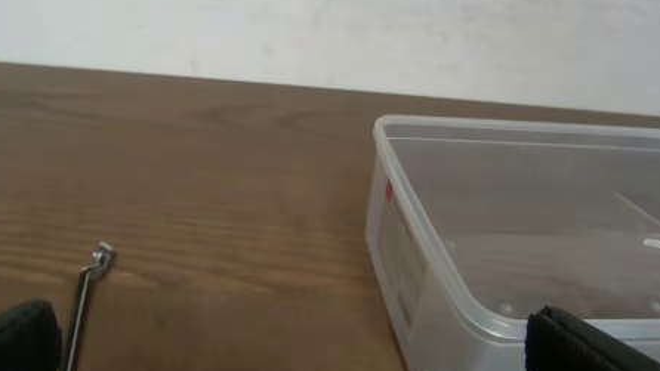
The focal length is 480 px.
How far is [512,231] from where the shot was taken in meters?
0.418

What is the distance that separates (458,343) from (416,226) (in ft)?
0.184

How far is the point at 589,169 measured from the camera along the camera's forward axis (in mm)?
406

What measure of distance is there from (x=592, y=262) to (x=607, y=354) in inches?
14.29

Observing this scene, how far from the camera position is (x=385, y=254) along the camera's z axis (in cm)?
31.4

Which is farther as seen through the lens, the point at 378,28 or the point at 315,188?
the point at 378,28

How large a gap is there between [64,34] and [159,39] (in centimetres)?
11.3

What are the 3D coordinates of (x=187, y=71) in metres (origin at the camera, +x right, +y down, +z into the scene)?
(-0.181, -0.144, 0.589)

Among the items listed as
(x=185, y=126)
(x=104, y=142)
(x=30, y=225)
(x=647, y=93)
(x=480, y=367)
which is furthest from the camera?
(x=647, y=93)

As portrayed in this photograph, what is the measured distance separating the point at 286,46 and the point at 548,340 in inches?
21.24

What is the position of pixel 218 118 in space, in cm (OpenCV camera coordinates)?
(-12.2, -7.2, 50.8)

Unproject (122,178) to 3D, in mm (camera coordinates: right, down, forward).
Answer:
(-178, -6, 399)

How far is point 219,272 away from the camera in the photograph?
329mm

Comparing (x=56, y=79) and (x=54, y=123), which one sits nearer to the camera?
(x=54, y=123)

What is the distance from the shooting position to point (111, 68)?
575 mm

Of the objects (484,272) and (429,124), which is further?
(484,272)

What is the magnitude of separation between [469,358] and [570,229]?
268mm

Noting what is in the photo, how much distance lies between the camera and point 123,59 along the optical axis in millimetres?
571

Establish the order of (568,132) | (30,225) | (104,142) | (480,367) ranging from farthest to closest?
(104,142) → (568,132) → (30,225) → (480,367)

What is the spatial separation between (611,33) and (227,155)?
1.711 feet

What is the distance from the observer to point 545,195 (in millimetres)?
419

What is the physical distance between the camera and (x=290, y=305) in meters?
0.316

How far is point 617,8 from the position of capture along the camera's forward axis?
613mm
